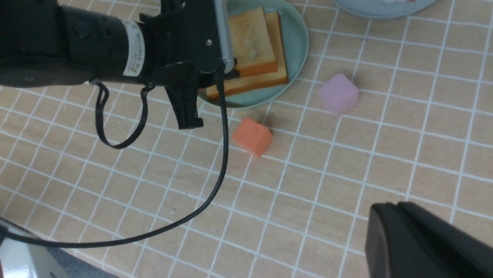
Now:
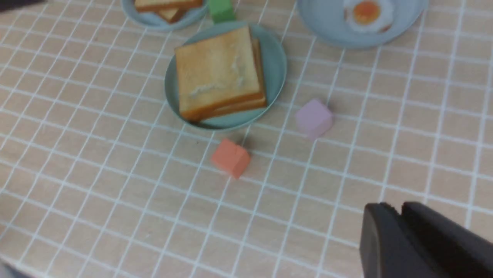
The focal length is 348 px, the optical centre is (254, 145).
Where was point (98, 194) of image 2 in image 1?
[121, 172]
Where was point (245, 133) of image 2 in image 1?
[267, 111]
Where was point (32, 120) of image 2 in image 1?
[52, 99]
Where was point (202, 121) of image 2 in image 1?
[222, 99]
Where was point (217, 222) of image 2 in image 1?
[241, 201]
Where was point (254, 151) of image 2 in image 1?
[276, 129]
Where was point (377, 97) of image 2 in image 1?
[407, 70]
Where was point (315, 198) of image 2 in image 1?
[340, 176]
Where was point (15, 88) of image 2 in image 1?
hidden
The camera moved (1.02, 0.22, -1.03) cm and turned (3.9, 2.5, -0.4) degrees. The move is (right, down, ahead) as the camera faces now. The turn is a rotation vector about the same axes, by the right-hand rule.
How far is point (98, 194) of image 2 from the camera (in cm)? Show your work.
Match in image 1: (121, 172)
Lens distortion: small
Corrected for the turn = (121, 172) rotated by (-3.9, -2.5, 0.4) degrees = (102, 196)
Disparity in x = 102 - 98 = 4 px, too small to triangulate
Estimated depth: about 50.4 cm
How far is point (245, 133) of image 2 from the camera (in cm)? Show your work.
Match in image 1: (267, 111)
Lens distortion: small
Corrected for the turn = (267, 111) rotated by (-3.9, -2.5, 0.4) degrees = (252, 135)
Disparity in x = 252 - 245 = 7 px, too small to triangulate
Estimated depth: about 49.6 cm
